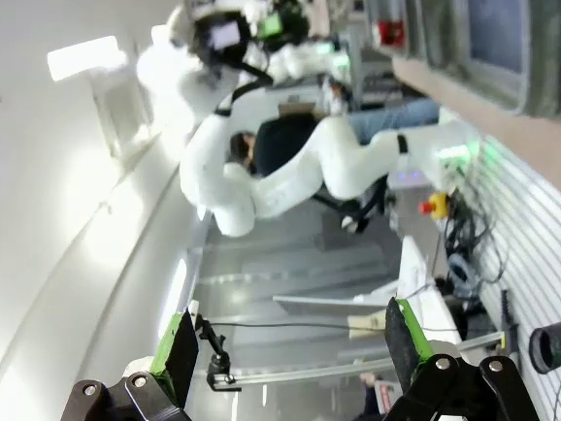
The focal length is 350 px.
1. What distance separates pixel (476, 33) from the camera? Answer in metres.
0.460 metres
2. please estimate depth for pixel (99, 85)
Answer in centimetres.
249.4 centimetres
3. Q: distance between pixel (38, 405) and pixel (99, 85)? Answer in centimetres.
234.4 centimetres
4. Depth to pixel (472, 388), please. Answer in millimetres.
86 millimetres
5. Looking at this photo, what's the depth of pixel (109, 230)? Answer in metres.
2.461 metres
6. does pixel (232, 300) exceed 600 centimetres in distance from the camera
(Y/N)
N
